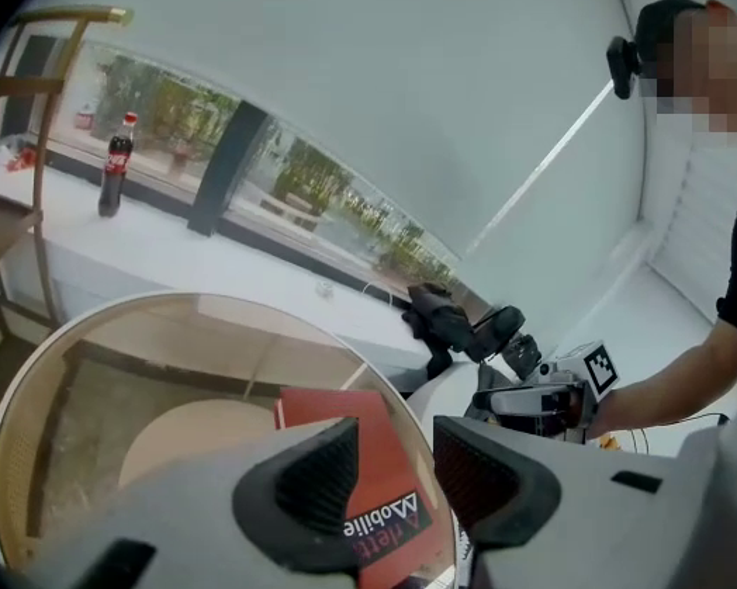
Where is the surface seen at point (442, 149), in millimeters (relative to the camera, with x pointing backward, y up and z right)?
(-543, 435, 204)

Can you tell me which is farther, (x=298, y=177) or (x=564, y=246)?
(x=564, y=246)

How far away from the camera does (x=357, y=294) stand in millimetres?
863

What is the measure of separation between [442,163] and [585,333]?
108.51 inches

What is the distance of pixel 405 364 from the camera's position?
0.786 metres

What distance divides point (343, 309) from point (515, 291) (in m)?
1.046

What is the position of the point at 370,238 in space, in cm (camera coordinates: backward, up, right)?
(-85.7, 23.0, 0.6)

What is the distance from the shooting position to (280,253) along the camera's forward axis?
700 millimetres

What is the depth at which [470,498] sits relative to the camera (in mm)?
54

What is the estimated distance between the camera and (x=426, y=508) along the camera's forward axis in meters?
0.189

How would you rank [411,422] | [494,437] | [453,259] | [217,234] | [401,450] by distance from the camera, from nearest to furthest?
[494,437] < [401,450] < [411,422] < [217,234] < [453,259]

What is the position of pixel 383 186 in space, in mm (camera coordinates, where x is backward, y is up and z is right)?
(-574, 309, 36)

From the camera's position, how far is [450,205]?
664mm

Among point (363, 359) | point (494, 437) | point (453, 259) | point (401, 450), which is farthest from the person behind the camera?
point (453, 259)

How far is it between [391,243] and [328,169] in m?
0.380

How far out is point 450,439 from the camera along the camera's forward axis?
0.239 feet

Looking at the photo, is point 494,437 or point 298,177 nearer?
point 494,437

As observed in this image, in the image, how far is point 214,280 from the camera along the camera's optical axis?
461mm

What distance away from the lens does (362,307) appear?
0.804 m

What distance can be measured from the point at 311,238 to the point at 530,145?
0.904m

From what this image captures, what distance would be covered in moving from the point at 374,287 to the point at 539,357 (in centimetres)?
187.1

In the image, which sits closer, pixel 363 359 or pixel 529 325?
pixel 363 359

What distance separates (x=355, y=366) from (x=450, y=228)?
58.2 cm
